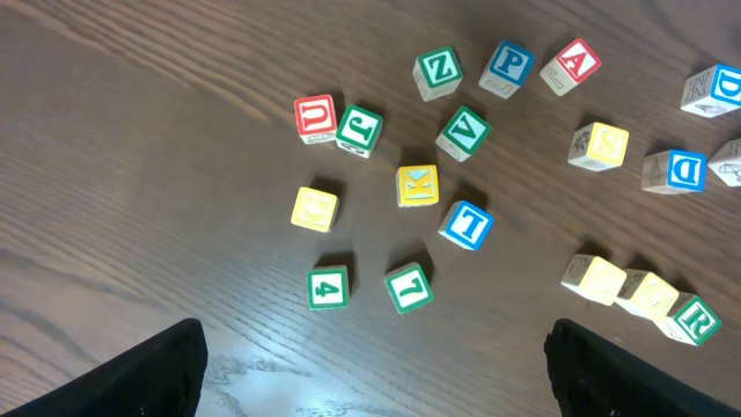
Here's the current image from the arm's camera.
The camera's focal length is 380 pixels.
The side of the image the plain wooden cube at column 593, row 278 must move toward to reach the yellow block at column 315, row 209 is the left.
In this shot, the vertical image direction of the plain wooden cube at column 593, row 278 with respect to the yellow block at column 315, row 209 is down.
In this photo, the way the green-lettered cube at column 328, row 283 must go, left or right, to reach the plain wooden cube at column 593, row 278 is right.
The yellow block at column 315, row 209 is the target; the vertical direction the green-lettered cube at column 328, row 283 needs to travel in the image is up.
